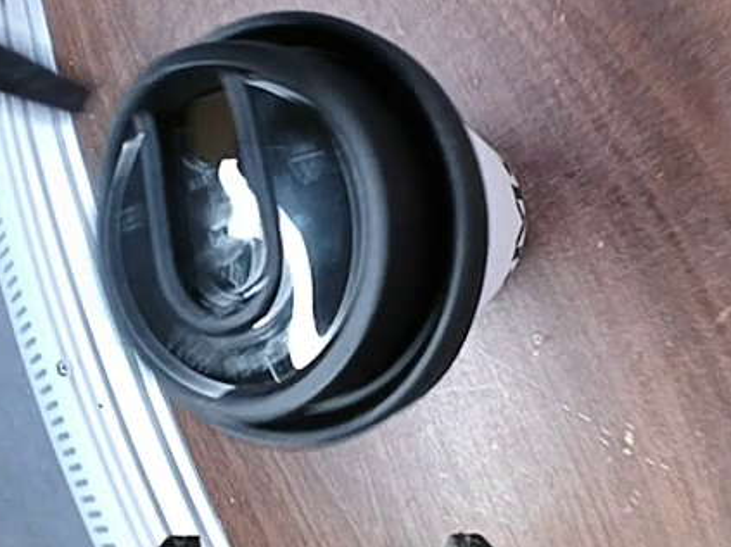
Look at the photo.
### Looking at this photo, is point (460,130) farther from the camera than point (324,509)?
No.

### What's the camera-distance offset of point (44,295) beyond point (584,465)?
13.6 centimeters.

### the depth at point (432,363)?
9.8 centimeters.

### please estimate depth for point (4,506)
39.5 centimeters.

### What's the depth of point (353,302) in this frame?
9.0 centimeters.

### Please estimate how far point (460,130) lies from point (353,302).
3.4 centimeters.

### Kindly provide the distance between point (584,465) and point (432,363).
12.9 centimeters.

